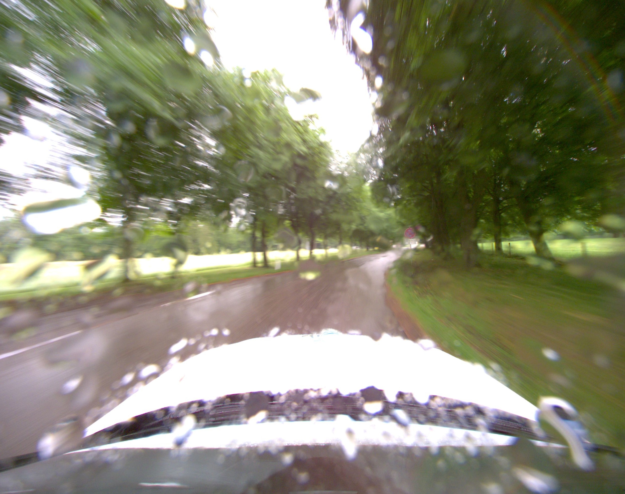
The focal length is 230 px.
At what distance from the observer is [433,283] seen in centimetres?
1019

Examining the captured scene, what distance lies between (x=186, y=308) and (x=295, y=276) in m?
6.27

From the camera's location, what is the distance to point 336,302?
20.2ft

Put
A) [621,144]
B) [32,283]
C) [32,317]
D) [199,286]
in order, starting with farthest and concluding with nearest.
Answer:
[32,283] → [199,286] → [32,317] → [621,144]

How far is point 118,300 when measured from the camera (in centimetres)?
731

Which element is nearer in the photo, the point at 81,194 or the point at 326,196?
the point at 81,194

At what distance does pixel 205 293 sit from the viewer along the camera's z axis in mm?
7863

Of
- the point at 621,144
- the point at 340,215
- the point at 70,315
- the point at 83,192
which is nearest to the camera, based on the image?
the point at 621,144

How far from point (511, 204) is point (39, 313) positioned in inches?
1229

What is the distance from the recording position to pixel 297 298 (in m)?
6.79

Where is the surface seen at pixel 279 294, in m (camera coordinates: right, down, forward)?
(-1.17, 1.50, 7.27)

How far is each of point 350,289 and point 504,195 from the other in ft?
72.2

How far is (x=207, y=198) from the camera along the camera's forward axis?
17.6m

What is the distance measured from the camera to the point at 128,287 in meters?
8.68

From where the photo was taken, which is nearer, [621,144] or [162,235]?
[621,144]

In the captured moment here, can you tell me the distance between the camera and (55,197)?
1087cm

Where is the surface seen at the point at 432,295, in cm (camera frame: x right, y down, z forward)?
(417, 177, 844)

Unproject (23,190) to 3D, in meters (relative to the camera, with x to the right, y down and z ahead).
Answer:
(-13.08, -2.42, 10.44)

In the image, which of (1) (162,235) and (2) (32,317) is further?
(1) (162,235)

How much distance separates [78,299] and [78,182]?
7055 millimetres

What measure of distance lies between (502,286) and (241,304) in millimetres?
8447

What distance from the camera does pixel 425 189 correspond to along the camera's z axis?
2271 cm

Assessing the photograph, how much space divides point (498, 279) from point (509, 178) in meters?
10.6
